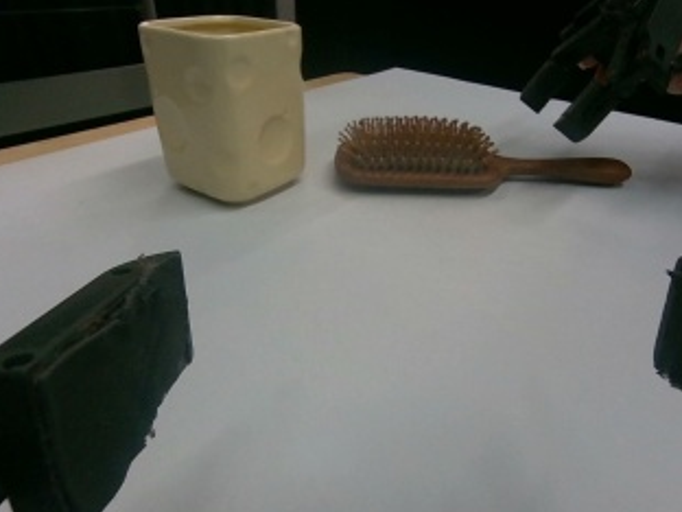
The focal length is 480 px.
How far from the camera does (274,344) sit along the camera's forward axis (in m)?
0.224

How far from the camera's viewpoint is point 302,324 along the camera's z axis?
0.235 metres

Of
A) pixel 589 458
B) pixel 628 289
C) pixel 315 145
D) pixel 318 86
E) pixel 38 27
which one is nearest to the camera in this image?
pixel 589 458

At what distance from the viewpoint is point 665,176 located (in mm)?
395

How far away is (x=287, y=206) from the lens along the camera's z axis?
34.0 cm

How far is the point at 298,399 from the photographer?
0.197 meters

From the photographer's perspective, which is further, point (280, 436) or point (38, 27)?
point (38, 27)

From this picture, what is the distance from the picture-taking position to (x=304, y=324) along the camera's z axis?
0.235 m

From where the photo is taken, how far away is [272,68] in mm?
304

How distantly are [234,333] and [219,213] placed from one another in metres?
0.124

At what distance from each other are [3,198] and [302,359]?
27.0 cm

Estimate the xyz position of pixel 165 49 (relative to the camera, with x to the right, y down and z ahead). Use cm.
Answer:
(-10.6, -12.6, 29.6)

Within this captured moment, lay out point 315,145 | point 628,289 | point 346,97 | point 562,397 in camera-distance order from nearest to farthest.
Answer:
point 562,397, point 628,289, point 315,145, point 346,97

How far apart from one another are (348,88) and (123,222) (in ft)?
1.267

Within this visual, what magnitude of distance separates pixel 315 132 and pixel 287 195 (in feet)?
0.472

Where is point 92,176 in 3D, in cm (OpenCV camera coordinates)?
(-19.1, -6.2, 38.1)

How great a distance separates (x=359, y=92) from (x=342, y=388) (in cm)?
48.1

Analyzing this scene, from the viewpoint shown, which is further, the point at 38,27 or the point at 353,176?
the point at 38,27

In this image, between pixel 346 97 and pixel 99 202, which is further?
pixel 346 97

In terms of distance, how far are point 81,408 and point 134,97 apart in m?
1.900

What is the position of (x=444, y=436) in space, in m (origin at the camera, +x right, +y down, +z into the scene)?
(0.040, 0.070, 0.181)

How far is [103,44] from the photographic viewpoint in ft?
5.541

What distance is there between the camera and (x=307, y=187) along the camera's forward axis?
0.368 m
